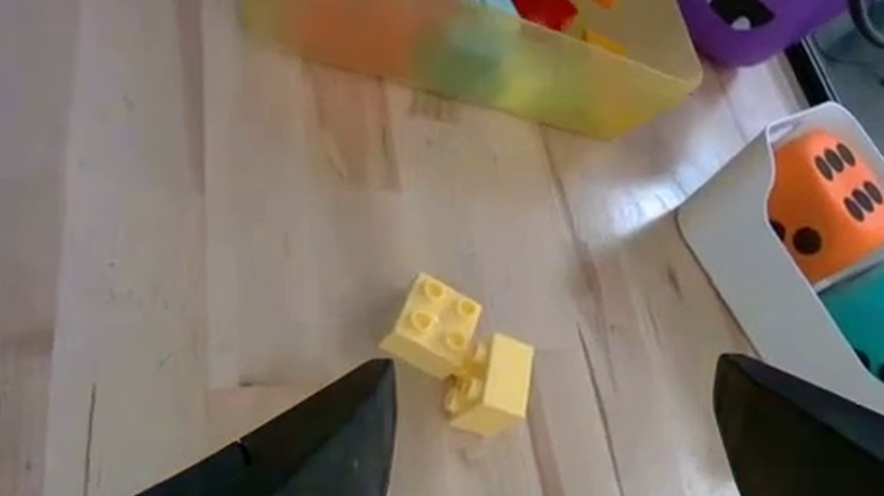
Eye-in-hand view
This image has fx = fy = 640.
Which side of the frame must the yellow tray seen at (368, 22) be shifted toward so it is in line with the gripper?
Right
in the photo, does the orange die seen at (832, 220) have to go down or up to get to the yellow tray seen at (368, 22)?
Up
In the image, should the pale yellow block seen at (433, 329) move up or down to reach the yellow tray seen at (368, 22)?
Up
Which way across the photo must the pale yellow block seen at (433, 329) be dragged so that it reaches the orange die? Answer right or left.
Right
